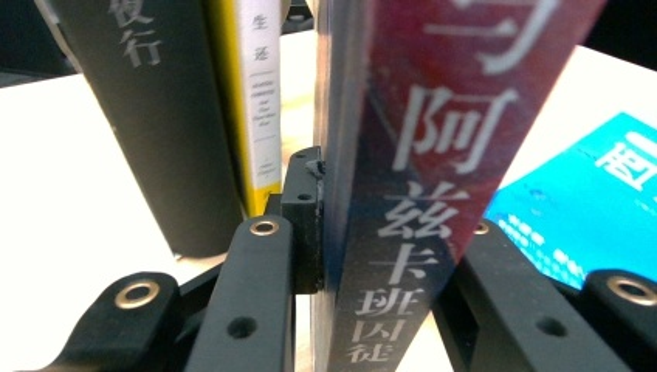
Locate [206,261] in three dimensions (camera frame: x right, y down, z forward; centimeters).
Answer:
(-6.3, 3.9, 17.4)

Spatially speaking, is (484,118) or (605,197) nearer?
(484,118)

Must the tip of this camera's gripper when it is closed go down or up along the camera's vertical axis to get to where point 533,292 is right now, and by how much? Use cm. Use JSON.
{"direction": "down", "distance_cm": 1.7}

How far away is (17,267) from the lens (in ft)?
0.543

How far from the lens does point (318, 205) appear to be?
3.32 inches

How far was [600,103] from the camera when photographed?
32.2 cm

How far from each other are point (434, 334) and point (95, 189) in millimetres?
210

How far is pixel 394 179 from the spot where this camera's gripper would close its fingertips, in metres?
0.064

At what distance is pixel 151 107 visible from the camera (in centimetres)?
11.5

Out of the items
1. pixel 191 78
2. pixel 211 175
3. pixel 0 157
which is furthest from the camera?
pixel 0 157

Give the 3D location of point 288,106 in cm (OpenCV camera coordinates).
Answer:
(-3.4, -6.8, 28.6)

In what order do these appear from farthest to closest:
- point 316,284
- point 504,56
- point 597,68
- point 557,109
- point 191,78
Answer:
point 597,68 > point 557,109 > point 191,78 > point 316,284 > point 504,56

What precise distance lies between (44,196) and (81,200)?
23 mm

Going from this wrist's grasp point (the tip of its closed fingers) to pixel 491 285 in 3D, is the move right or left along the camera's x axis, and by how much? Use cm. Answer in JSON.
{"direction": "right", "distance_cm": 2.0}

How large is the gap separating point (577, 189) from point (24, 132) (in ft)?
1.188

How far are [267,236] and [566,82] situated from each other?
0.399 m

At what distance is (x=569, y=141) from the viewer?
271 millimetres

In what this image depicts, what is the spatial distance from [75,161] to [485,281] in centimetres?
25.8

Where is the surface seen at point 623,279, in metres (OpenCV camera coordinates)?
(0.055, 0.018, 0.063)

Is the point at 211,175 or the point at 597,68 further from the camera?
the point at 597,68

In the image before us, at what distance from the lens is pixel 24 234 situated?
7.08 inches

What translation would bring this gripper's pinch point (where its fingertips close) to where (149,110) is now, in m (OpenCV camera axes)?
(-0.071, -0.028, 0.003)

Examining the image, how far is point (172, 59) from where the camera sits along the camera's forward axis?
0.107 metres

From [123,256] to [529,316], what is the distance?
0.183 meters

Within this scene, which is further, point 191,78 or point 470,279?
point 191,78

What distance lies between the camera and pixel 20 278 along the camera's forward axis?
0.530 feet

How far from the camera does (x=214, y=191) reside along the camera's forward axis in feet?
0.496
